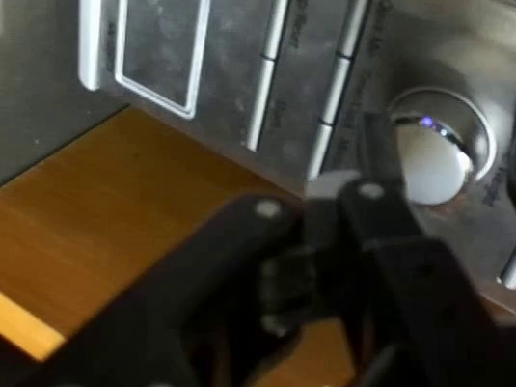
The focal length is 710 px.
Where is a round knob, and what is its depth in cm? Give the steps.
Position in the image: (445, 141)
Edge pixels: (434, 88), (456, 196)
Apparent span = sqrt((456 - 434)^2 + (196 - 88)^2) = 110 px
Real span: about 2.7 cm
Distance = focal length * real span / apparent span = 710 * 2.7 / 110 = 17.4 cm
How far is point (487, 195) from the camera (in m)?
0.180
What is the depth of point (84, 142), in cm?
28.4
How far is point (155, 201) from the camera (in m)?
0.271
